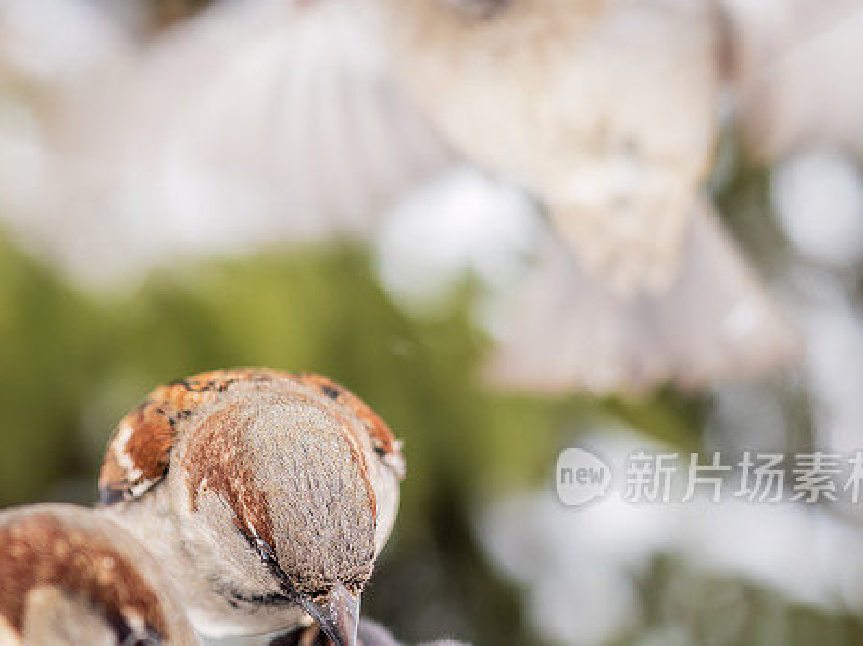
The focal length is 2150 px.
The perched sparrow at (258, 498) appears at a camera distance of 290 millimeters.
